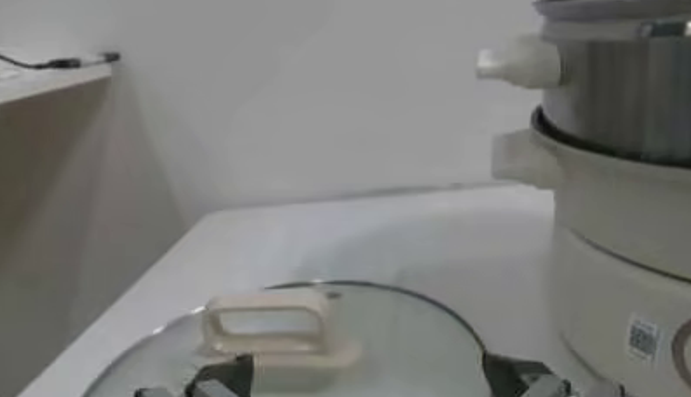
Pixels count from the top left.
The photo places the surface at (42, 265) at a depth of 84.3 cm.
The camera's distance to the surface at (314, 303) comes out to 35.7 cm.
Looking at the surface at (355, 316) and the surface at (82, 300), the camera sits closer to the surface at (355, 316).
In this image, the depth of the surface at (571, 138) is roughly 31.2 cm.
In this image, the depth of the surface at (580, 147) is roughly 30.0 cm.
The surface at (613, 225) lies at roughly 29.5 cm from the camera.
